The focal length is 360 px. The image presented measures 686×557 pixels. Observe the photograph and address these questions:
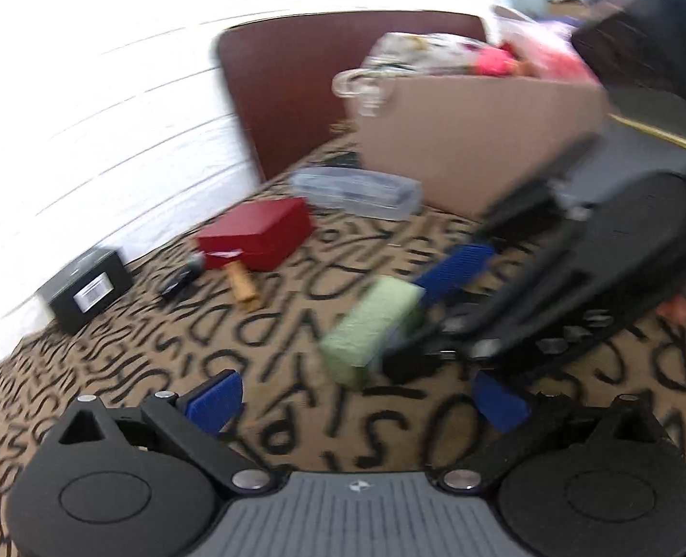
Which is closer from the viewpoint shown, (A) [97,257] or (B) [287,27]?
(A) [97,257]

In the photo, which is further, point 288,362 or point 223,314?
point 223,314

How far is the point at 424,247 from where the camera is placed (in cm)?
25.8

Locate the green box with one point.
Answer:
(372, 330)

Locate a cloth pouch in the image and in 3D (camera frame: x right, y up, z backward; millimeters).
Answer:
(425, 55), at (63, 177, -244)

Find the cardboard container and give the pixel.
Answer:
(468, 142)

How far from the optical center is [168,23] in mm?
364

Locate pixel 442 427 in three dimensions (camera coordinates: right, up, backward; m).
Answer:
(0.041, -0.062, -0.138)

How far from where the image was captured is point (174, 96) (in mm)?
410

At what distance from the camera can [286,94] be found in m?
0.528

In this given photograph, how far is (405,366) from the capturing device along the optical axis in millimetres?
137

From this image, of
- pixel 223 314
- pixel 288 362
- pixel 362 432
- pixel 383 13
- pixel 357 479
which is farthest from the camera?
pixel 383 13

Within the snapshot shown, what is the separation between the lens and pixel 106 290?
314 mm

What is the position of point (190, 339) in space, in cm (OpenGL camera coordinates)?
(-10.6, -4.2, -23.6)

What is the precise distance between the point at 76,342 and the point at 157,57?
367mm

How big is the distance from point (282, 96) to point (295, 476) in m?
0.576

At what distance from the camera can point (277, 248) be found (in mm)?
282

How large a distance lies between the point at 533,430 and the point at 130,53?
0.532 metres

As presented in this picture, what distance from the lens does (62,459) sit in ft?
0.176
